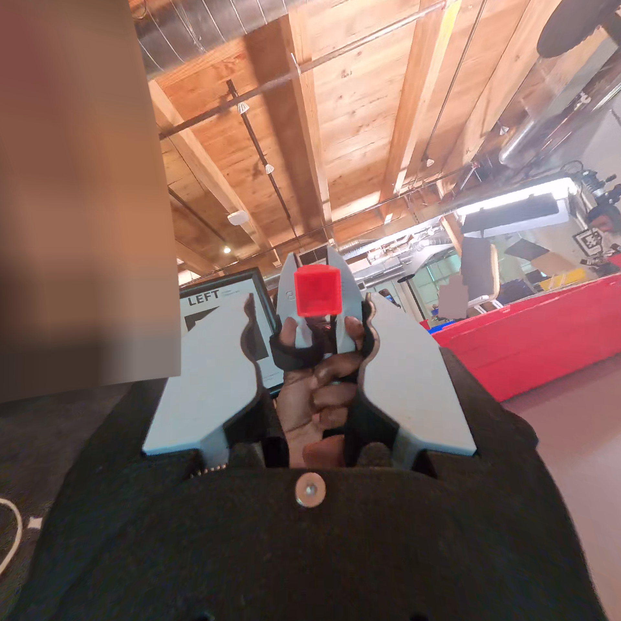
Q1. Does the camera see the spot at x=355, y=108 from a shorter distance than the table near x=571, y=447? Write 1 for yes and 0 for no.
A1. 0

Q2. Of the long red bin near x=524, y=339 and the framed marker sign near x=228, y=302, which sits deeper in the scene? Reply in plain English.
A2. Of the long red bin near x=524, y=339 and the framed marker sign near x=228, y=302, the camera is farther from the long red bin.

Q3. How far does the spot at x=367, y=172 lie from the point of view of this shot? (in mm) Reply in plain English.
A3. From the viewpoint of this photo, the spot at x=367, y=172 is 4237 mm away.

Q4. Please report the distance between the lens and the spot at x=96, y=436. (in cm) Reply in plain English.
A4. Looking through the camera, the spot at x=96, y=436 is about 6.2 cm away.

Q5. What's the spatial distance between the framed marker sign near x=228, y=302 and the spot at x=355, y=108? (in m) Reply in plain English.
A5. Going straight from the framed marker sign near x=228, y=302 to the spot at x=355, y=108 covers 3.815 m.

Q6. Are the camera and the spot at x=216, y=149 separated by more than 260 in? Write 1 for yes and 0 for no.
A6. 0

